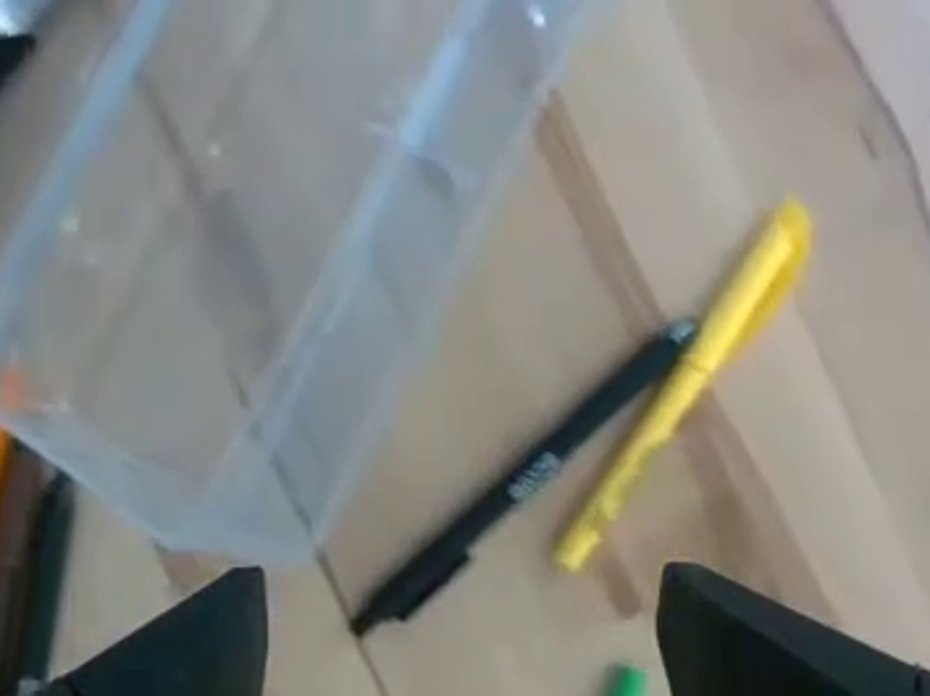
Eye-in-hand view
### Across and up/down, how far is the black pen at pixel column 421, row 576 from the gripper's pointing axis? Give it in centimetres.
0.4 centimetres to the left / 6.9 centimetres down

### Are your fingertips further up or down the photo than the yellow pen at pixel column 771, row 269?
Down

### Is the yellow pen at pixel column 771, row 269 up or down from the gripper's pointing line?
Up

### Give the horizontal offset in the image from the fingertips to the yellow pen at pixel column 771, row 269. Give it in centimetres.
10.7 centimetres to the right

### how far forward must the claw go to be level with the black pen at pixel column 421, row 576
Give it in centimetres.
Approximately 14.2 centimetres

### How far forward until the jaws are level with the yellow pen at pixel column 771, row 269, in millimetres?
Approximately 181 millimetres

